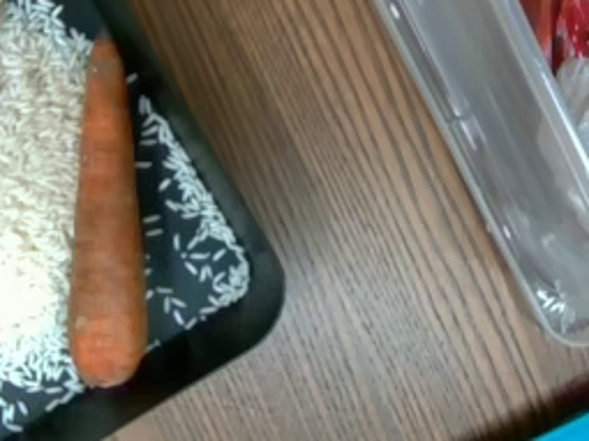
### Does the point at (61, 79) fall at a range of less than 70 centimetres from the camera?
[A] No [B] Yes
B

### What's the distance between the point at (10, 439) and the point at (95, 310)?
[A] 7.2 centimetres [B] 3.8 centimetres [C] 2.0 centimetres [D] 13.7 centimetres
A

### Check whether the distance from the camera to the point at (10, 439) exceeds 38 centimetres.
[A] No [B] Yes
A

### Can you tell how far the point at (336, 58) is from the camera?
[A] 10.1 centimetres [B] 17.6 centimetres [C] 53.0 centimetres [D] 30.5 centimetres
D

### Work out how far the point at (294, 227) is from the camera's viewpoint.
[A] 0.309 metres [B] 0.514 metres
A

